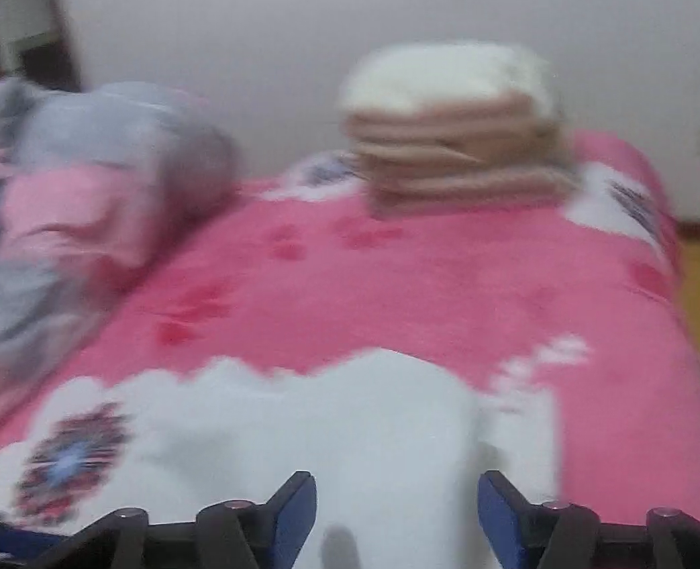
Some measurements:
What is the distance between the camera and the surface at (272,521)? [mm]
87 millimeters
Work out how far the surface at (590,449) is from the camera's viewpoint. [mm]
220 millimeters
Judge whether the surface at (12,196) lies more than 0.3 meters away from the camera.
yes
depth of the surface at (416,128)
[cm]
50.6 centimeters
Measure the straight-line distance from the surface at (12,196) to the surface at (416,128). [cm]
52.7 centimeters
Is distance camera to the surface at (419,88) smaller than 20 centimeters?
no
